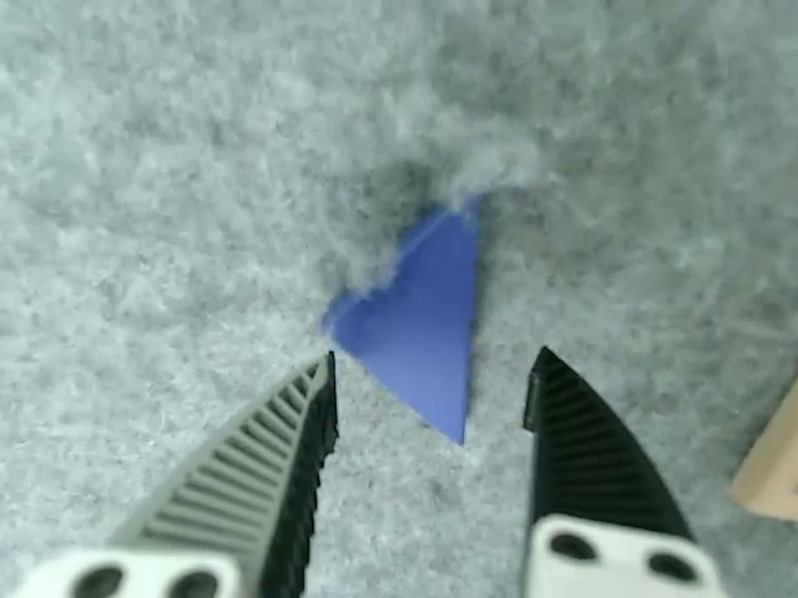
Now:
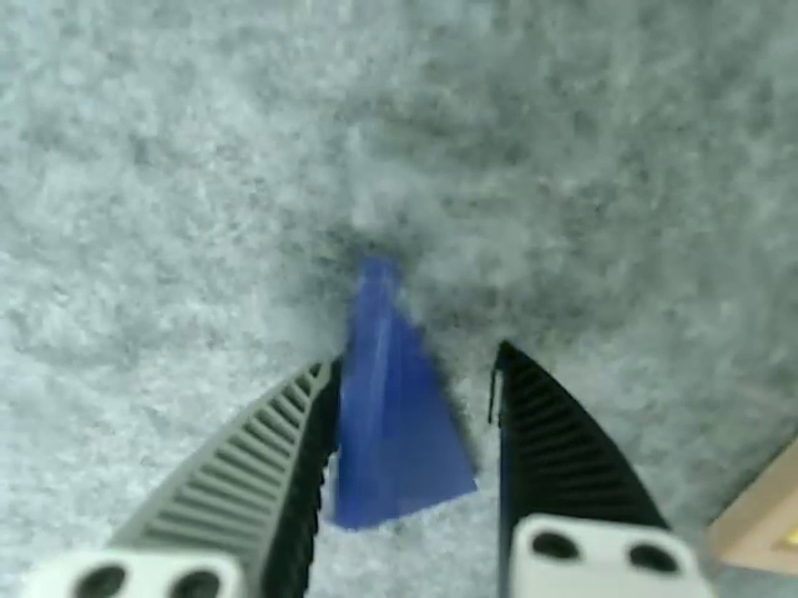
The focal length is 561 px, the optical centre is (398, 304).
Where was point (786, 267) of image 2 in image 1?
[755, 204]
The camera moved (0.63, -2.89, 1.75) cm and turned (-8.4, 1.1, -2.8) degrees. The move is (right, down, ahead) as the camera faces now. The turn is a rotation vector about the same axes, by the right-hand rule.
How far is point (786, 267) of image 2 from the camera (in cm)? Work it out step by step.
Same point in image 1: (755, 204)
Lens distortion: small
Without the rotation = (755, 204) rotated by (8.4, -1.1, 2.8) degrees = (759, 136)
Parallax in y = 136 - 267 = -131 px
Pixels from centre = 136 - 304 = -168 px
Depth = (focal length · move down - pixels from centre · move ahead) / parallax = (561 · (-2.89) - (-168) · 1.75) / (-131) = (-1621.29 - (-294)) / (-131) = -1327.29 / (-131) = 10.1 cm
